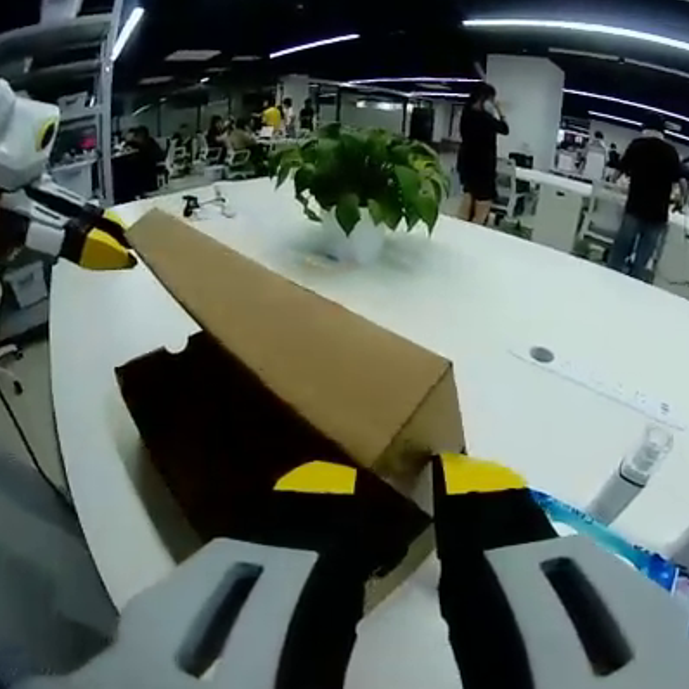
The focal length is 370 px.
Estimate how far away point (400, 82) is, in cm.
550.9
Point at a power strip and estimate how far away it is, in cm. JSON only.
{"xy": [539, 357], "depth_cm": 51.5}
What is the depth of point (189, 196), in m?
1.254
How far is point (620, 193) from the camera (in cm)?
263.1
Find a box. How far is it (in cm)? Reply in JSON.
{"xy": [360, 405], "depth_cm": 9.3}
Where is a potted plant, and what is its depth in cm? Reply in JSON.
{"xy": [373, 180], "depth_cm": 66.7}
